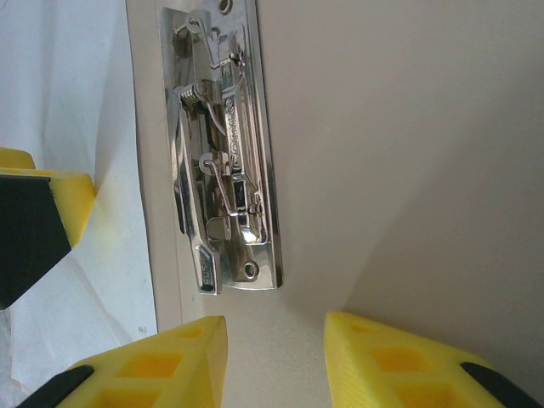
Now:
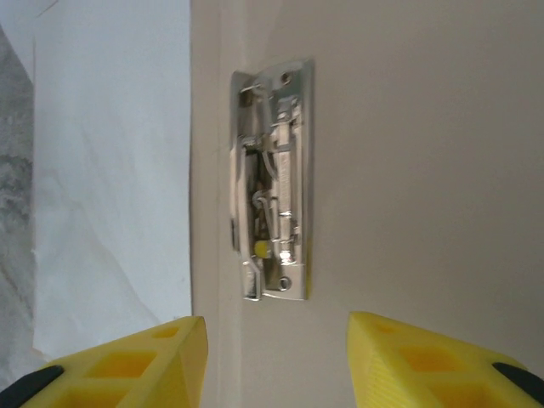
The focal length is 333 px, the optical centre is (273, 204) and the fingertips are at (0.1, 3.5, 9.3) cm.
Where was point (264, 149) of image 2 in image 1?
[208, 99]
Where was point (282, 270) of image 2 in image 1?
[246, 253]
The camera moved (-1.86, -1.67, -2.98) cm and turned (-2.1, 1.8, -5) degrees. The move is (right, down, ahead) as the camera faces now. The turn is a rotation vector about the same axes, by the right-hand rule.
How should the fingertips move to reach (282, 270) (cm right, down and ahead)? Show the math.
Same point in image 1: (246, 253)
Lens distortion: small
Corrected for the turn = (246, 253) rotated by (2.1, -1.8, 5) degrees = (232, 238)
Shift in x = 232 - 282 = -50 px
Pixels from centre = 232 - 273 = -41 px
Depth = (focal length * move right - pixels from centre * move ahead) / shift = (333 * (-1.86) - (-41) * (-2.98)) / (-50) = (-619.38 - 122.18) / (-50) = -741.56 / (-50) = 14.8 cm
Right of the camera = (x - centre x) * depth / focal length = (282 - 273) * 14.8 / 333 = 0.4 cm
Down from the camera = (y - centre y) * depth / focal length = (270 - 204) * 14.8 / 333 = 2.9 cm
From the fingertips = (right, down, depth) - fingertips = (0.4, 2.9, 14.8) - (0.1, 3.5, 9.3) = (0.3, -0.6, 5.5) cm
Is that point where the fingertips would close? no
